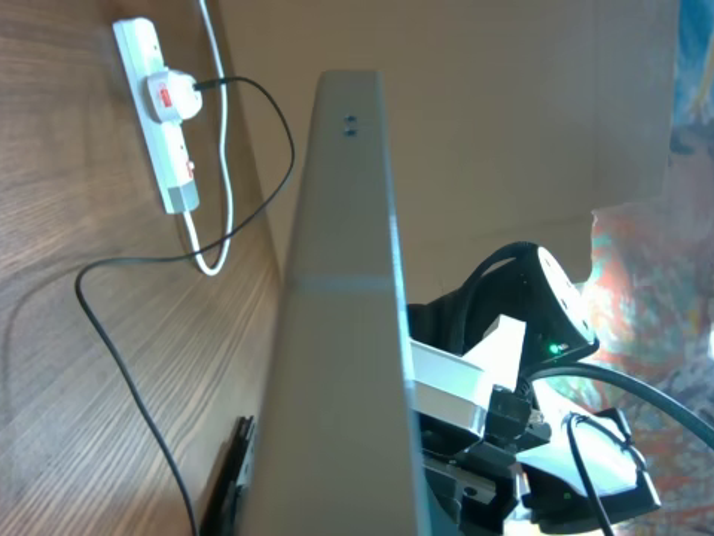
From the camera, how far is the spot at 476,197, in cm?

95.0 cm or so.

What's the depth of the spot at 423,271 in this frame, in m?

Looks like 1.019 m.

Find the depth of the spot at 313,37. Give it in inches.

About 33.1 in.

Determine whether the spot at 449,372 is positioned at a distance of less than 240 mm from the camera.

yes

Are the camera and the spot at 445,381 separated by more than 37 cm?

no

